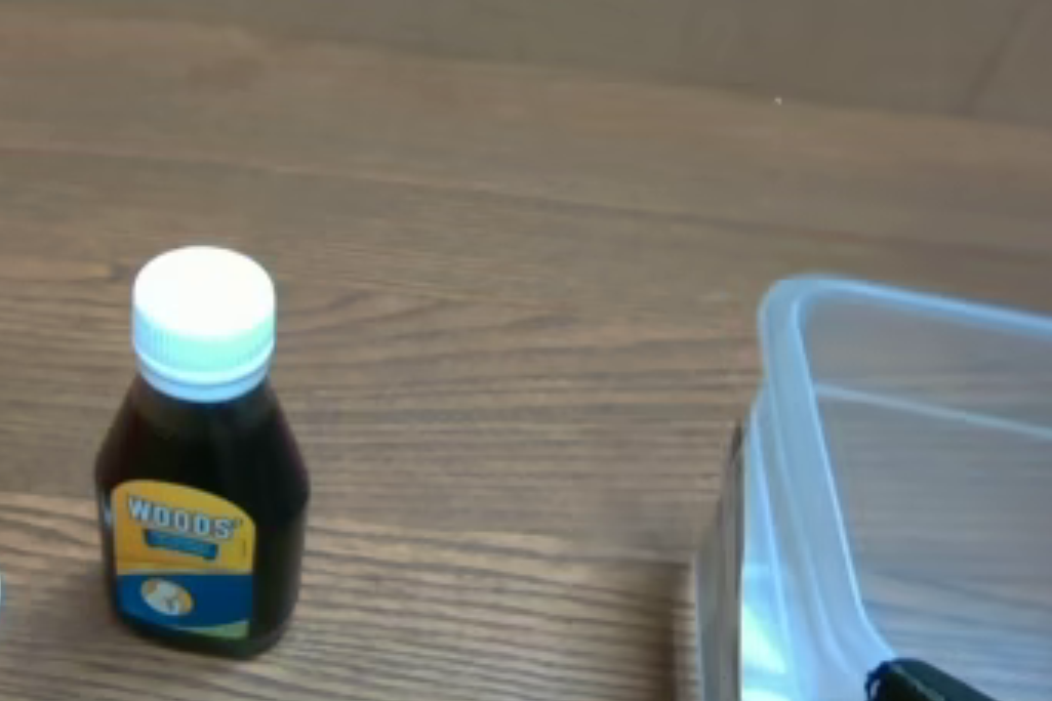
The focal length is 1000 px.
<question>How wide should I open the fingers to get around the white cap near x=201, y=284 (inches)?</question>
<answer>Maybe 1.1 inches.</answer>
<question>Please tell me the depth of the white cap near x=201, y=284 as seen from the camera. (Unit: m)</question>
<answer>Its depth is about 0.208 meters.</answer>
